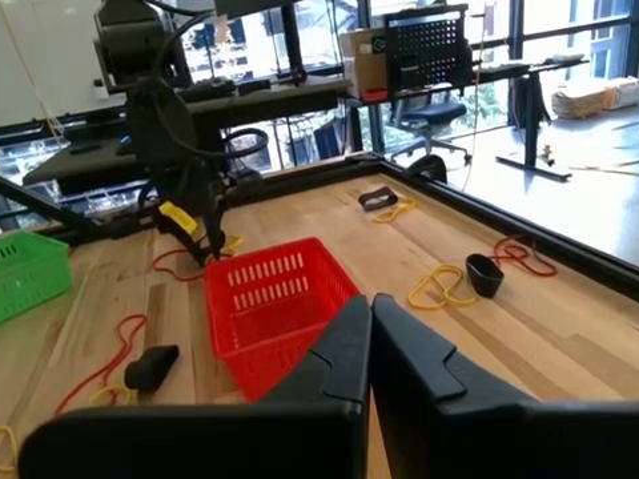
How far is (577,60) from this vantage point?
10.037 ft

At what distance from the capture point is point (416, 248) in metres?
0.507

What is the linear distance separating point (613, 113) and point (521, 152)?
68.88 inches

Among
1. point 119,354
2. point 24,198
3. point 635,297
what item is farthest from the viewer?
point 24,198

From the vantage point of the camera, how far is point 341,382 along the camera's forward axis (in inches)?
2.45

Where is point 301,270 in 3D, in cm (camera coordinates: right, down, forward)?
(-1.7, 3.1, 43.6)

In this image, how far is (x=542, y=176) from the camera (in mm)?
3115

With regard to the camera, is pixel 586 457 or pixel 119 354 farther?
pixel 119 354

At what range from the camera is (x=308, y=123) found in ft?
11.155

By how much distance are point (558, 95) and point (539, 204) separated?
235.3 centimetres

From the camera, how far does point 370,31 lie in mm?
2342

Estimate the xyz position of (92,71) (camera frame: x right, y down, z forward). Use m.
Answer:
(-1.567, -1.165, 3.026)

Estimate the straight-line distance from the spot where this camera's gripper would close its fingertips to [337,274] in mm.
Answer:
262

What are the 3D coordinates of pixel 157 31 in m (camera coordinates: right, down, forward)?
(-0.162, -0.210, 0.439)

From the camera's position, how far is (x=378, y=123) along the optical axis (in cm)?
353.0

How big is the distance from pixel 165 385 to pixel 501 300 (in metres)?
0.298

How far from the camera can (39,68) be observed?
9.629ft

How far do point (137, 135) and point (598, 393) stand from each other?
414mm

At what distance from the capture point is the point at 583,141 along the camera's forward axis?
3.687 meters

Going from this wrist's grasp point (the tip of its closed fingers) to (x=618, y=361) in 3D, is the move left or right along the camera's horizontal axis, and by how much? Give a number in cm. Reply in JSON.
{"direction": "right", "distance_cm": 19.7}

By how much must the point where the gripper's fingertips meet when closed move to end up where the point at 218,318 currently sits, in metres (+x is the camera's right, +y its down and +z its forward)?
(-0.096, 0.046, 0.248)

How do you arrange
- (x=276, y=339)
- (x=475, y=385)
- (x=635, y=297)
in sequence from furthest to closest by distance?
1. (x=635, y=297)
2. (x=276, y=339)
3. (x=475, y=385)

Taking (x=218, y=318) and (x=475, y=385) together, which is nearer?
(x=475, y=385)

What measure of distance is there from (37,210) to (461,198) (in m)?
0.629

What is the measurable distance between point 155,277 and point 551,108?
16.060ft

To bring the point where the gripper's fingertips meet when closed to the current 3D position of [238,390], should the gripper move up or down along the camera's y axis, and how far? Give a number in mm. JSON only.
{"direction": "down", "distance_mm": 97}

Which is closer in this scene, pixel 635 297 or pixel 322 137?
pixel 635 297
